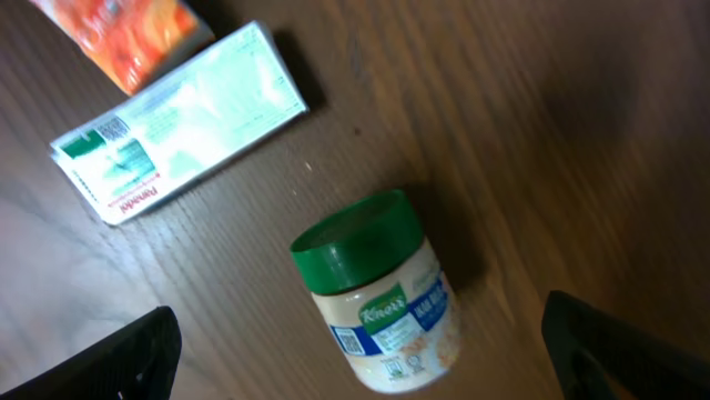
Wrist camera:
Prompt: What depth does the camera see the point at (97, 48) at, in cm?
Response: That's 17 cm.

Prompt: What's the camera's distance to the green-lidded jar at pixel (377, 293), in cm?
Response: Depth: 15 cm.

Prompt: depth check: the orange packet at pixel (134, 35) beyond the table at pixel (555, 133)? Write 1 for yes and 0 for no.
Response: 0

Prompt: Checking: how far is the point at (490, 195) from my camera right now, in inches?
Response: Roughly 9 in.

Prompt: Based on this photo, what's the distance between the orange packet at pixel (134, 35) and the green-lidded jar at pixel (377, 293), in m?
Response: Straight line: 0.17 m.

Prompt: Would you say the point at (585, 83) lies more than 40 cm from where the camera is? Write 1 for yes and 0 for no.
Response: 0

